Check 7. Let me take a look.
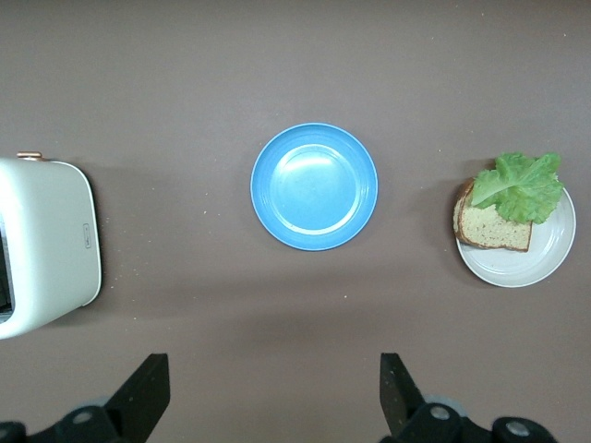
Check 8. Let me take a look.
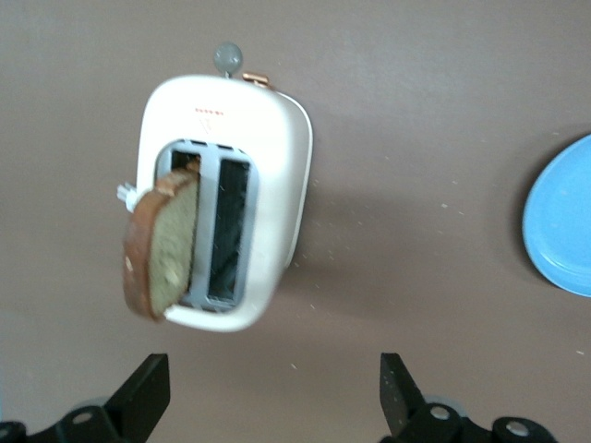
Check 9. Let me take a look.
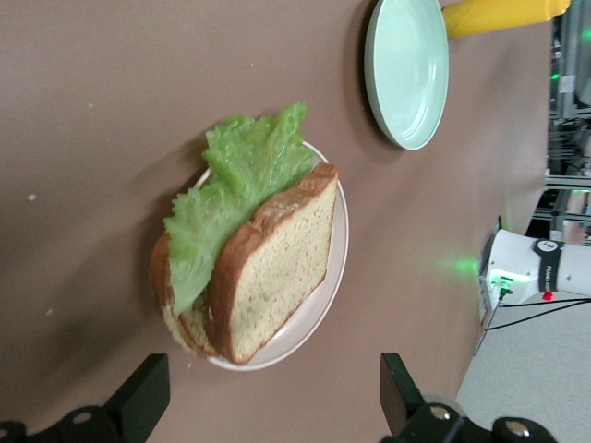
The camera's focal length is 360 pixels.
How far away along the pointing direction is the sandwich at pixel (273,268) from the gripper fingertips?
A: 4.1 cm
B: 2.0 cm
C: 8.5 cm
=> C
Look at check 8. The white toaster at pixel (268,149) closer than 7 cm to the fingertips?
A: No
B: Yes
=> A
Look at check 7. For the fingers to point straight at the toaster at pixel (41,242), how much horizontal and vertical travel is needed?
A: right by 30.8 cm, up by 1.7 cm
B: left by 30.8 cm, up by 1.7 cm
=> B
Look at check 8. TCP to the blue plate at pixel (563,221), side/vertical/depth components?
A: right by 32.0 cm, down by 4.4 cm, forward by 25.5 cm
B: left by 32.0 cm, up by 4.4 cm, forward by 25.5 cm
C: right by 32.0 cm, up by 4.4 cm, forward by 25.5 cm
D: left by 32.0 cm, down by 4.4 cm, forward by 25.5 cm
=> C
